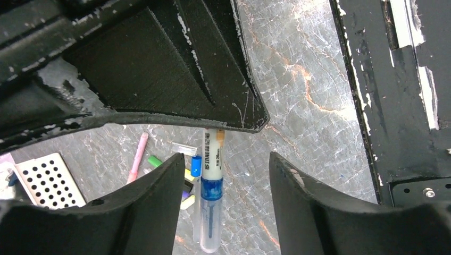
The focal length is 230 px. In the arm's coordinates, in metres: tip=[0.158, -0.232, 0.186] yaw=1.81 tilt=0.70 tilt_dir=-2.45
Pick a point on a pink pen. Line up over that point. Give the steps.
Pink pen: at (141, 146)
Where the gripper would land: (226, 156)
Offset right in the image ≈ -0.218 m
Offset up in the image ≈ -0.074 m, ignoring height (the point only appears above the landing spot because of the viewpoint)
Image right, in the arm's axes = (cos(yaw), sin(yaw)) = (cos(1.81), sin(1.81)) = (-0.237, 0.972)
Image up, in the arm's axes = (-sin(yaw), cos(yaw)) = (-0.972, -0.237)
Move = offset right · image right + offset up · image up = -0.218 · (-0.237, 0.972) + (-0.074) · (-0.972, -0.237) = (0.124, -0.194) m
Goal = tip + move = (0.158, -0.232) + (0.124, -0.194) = (0.282, -0.426) m
Length of the move = √(0.124² + (-0.194)²) = 0.230 m
Lined up before the move (within 0.02 m)? 0.230 ≥ 0.02, so no
